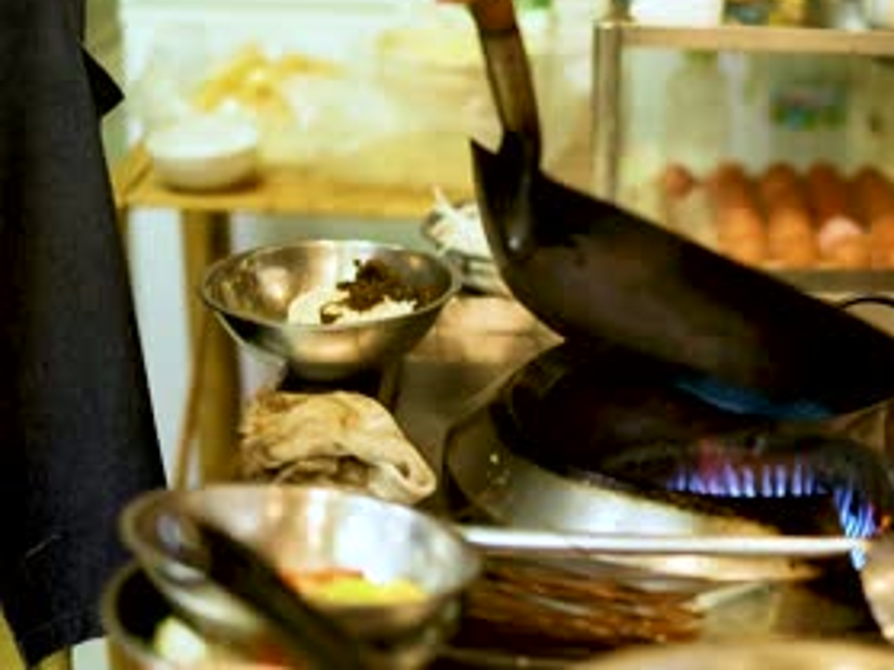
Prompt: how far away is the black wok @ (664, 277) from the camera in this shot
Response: around 210 centimetres

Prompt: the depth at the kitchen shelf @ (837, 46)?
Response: around 303 centimetres

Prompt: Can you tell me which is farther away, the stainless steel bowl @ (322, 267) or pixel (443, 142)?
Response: pixel (443, 142)

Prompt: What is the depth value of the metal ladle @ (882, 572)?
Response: around 193 centimetres

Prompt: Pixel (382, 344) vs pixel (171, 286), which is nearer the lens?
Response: pixel (382, 344)

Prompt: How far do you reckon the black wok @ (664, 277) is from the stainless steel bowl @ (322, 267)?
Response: around 39 centimetres

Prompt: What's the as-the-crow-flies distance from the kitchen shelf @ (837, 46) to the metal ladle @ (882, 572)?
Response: around 116 centimetres

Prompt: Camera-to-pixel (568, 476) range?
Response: around 206 centimetres

